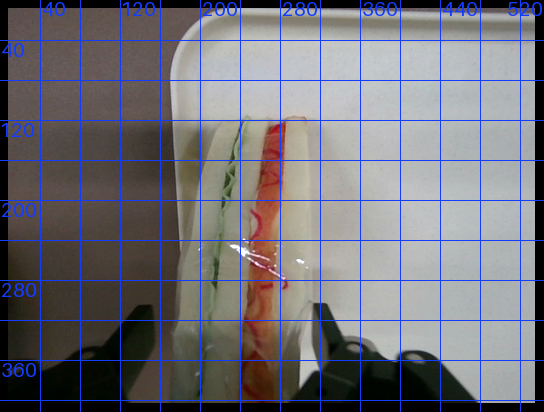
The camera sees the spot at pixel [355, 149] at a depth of 17.9 centimetres.
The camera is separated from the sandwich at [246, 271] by 13.4 centimetres.
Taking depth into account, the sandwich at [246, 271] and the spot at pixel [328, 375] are 5.5 centimetres apart.
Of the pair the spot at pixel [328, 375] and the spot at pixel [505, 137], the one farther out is the spot at pixel [505, 137].
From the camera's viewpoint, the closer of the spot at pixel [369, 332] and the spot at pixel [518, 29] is the spot at pixel [518, 29].
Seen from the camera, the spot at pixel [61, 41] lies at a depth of 17.2 centimetres.
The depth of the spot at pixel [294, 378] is 12.7 centimetres.
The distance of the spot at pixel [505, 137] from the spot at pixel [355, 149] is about 8.1 centimetres.
